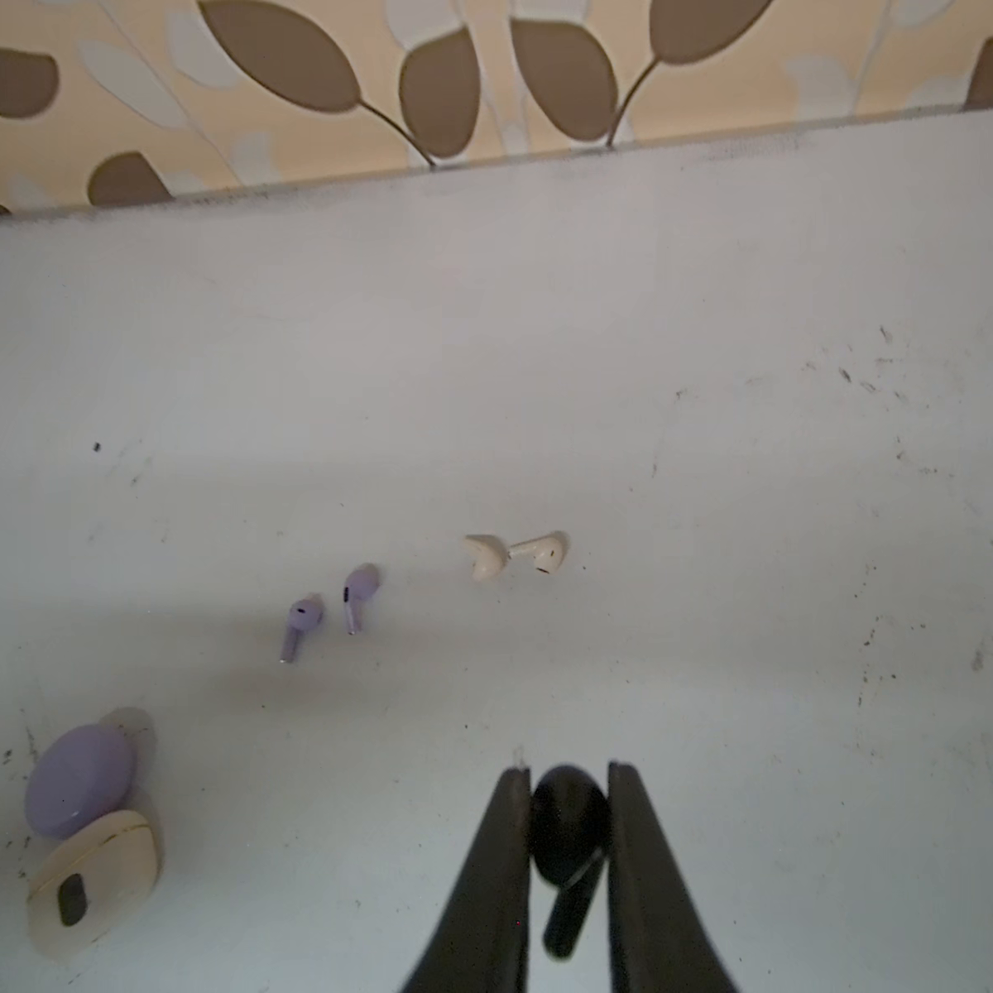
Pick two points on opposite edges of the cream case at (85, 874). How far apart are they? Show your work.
True span ≈ 4.5 cm
Opposite edges: (62, 843), (121, 923)
Span in the image = √((121 − 62)² + (923 − 843)²) = 99 px
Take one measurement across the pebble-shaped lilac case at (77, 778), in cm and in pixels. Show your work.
True span ≈ 4.6 cm
Opposite edges: (55, 740), (100, 816)
Span in the image = √((100 − 55)² + (816 − 740)²) = 88 px
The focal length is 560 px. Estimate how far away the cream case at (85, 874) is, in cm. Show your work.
Distance from the camera = focal length × true span / span in the image = 560 × 4.5 / 99 = 25.5 cm
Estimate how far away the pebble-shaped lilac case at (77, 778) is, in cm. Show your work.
Distance from the camera = focal length × true span / span in the image = 560 × 4.6 / 88 = 29.3 cm
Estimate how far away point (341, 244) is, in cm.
45.7
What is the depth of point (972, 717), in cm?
24.5
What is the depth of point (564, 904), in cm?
9.4
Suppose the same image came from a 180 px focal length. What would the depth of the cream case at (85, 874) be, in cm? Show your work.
Distance from the camera = focal length × true span / span in the image = 180 × 4.5 / 99 = 8.2 cm
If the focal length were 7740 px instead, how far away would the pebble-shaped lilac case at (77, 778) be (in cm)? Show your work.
Distance from the camera = focal length × true span / span in the image = 7740 × 4.6 / 88 = 404.6 cm
